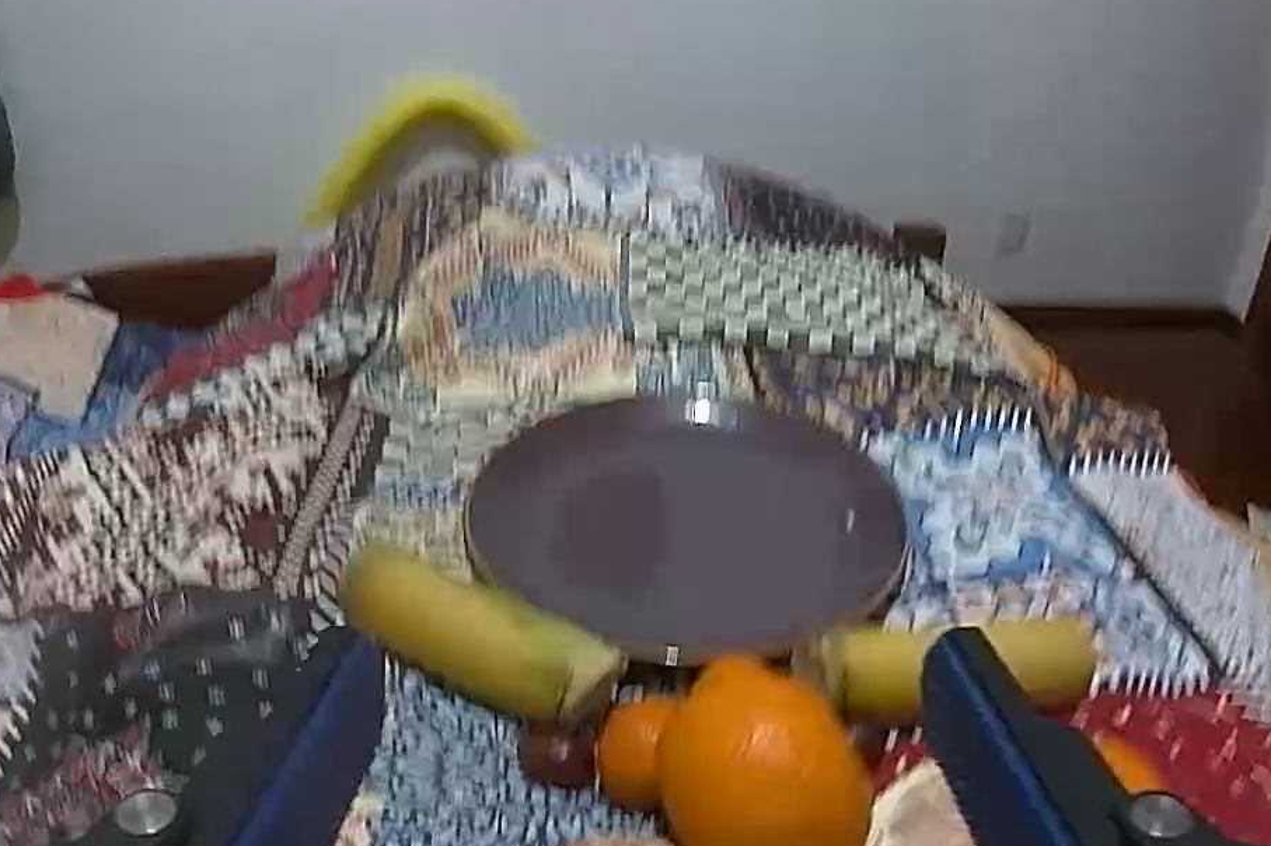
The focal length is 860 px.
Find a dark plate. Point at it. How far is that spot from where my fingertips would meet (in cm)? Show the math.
Where the fingertips would meet: at (656, 639), depth: about 13.1 cm
Dark plate: at (673, 525), depth: about 38.9 cm
Forward = object depth - fingertip depth = 38.9 - 13.1 = 25.8 cm
Right of the fingertips: about 0.7 cm
Down from the fingertips: about 1.6 cm
Total distance = sqrt(forward^2 + right^2 + down^2) = sqrt(25.8^2 + 0.7^2 + 1.6^2) = 25.9 cm
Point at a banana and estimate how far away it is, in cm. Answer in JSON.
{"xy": [517, 659], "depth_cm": 28.1}
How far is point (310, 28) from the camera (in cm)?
134.2
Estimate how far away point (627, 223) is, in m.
0.709
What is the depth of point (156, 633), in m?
0.287
